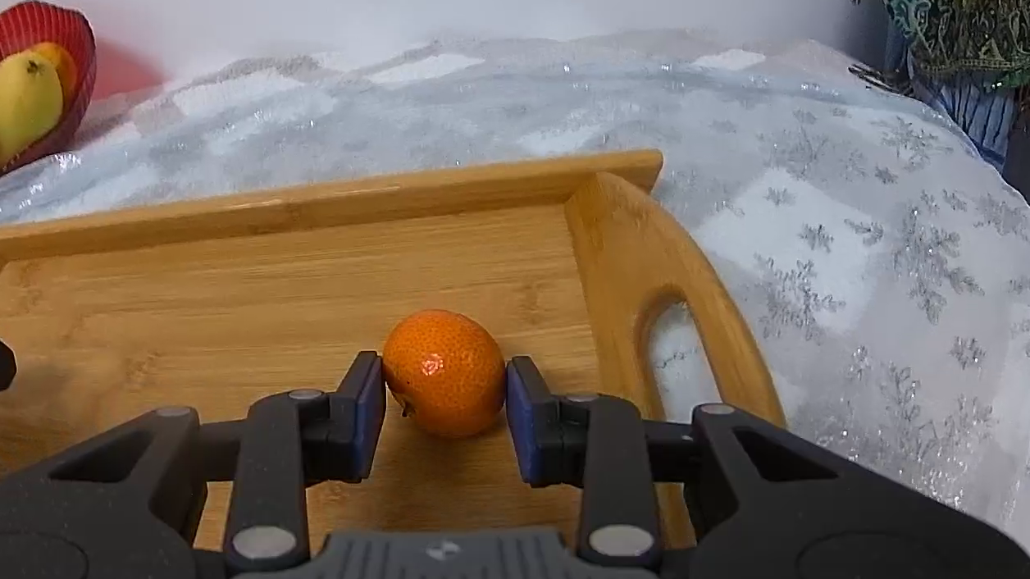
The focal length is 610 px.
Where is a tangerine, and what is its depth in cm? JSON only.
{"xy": [445, 376], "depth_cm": 13.6}
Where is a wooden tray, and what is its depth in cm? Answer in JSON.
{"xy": [213, 305], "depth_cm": 23.1}
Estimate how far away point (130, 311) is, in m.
0.235
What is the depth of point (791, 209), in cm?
24.8
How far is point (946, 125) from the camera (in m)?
0.311
